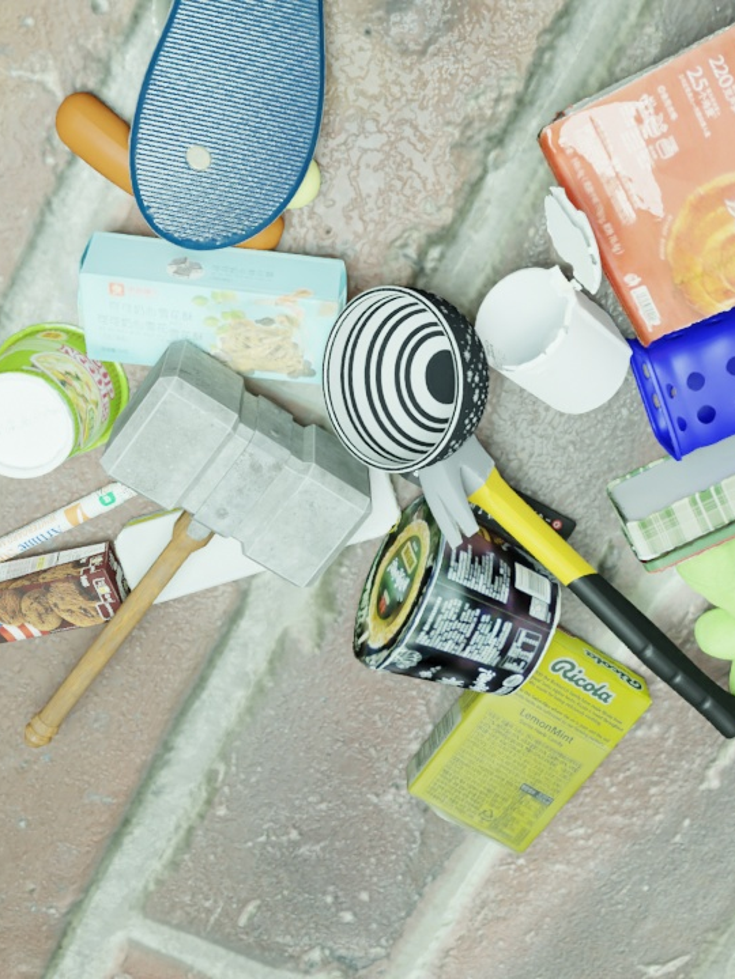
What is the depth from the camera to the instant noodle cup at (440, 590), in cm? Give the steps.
Edge pixels: (367, 574), (557, 623)
True span across the view ≈ 14.3 cm
Span in pixels = √((557 - 367)² + (623 - 574)²) = 196 px
Focal length ≈ 1250 px
Depth = focal length × true span / span in pixels = 1250 × 14.3 / 196 = 91.2 cm
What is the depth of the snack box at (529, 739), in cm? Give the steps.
Edge pixels: (599, 649), (450, 820)
True span across the view ≈ 18.0 cm
Span in pixels = √((599 - 450)² + (820 - 649)²) = 227 px
Depth = focal length × true span / span in pixels = 1250 × 18.0 / 227 = 99.1 cm
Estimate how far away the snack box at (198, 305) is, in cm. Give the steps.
Edge pixels: (77, 276), (343, 307)
True span across the view ≈ 18.3 cm
Span in pixels = √((343 - 77)² + (307 - 276)²) = 268 px
Depth = focal length × true span / span in pixels = 1250 × 18.3 / 268 = 85.4 cm
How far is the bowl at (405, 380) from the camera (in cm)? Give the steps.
Edge pixels: (403, 286), (403, 473)
True span across the view ≈ 12.4 cm
Span in pixels = 473 - 286 = 187 px
Depth = focal length × true span / span in pixels = 1250 × 12.4 / 187 = 82.9 cm
